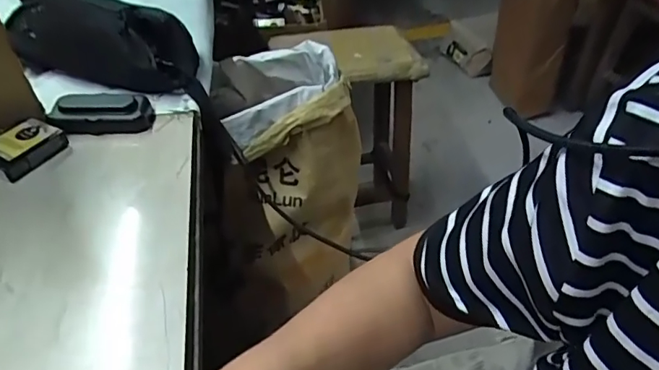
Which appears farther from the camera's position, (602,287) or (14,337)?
(14,337)

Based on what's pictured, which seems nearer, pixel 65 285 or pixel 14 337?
pixel 14 337

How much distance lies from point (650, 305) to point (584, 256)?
0.04 metres

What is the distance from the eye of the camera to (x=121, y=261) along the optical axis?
17.60 inches

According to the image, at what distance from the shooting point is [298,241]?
2.623ft

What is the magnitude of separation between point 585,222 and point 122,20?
1.722ft

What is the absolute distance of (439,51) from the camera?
2.62 metres

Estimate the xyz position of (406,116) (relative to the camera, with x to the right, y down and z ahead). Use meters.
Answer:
(0.213, -0.189, 1.412)

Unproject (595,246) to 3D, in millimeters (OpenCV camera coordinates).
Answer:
(135, 31, 259)

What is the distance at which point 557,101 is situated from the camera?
2039 millimetres

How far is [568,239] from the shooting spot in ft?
0.89

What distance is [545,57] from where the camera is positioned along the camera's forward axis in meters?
1.92

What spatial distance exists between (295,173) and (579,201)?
48.6 centimetres

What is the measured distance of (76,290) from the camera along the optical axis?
1.362ft

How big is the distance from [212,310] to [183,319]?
1.243 feet

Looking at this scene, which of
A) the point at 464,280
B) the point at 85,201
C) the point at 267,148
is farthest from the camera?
the point at 267,148

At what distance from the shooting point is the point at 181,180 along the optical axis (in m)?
0.51

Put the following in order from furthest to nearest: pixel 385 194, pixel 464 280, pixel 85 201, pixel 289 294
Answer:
1. pixel 385 194
2. pixel 289 294
3. pixel 85 201
4. pixel 464 280

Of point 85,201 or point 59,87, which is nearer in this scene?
point 85,201

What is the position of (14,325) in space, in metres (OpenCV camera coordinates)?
(-0.237, 0.106, 0.383)

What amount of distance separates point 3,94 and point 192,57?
8.30 inches

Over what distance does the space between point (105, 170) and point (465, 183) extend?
1599mm

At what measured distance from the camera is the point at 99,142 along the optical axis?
1.805 feet
